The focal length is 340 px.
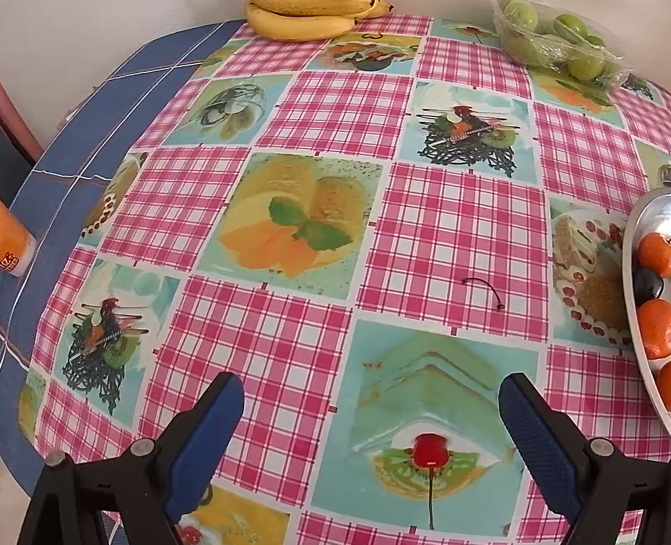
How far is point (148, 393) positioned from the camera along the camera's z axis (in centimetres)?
19.9

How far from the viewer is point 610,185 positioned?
225mm

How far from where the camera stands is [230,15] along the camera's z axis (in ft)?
1.535

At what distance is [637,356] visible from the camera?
13.4 cm

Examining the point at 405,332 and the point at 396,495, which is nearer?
the point at 396,495

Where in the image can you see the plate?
(666, 201)

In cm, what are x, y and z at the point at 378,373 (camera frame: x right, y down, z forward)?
(2.4, 5.8, 18.9)

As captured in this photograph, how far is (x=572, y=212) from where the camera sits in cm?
21.6

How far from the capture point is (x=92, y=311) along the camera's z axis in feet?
0.778

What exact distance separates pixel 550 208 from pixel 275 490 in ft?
0.887

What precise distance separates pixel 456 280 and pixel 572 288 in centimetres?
8.5

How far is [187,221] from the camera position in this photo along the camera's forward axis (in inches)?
10.33

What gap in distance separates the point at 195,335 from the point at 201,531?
0.432 ft

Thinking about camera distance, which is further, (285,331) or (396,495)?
(285,331)

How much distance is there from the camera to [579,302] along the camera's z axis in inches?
7.35

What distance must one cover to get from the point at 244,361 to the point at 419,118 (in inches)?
9.67

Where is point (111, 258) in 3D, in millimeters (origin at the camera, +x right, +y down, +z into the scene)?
(-203, -14, 260)

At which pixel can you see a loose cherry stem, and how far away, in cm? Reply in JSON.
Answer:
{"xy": [489, 287], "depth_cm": 20.2}

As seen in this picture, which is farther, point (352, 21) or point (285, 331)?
point (352, 21)
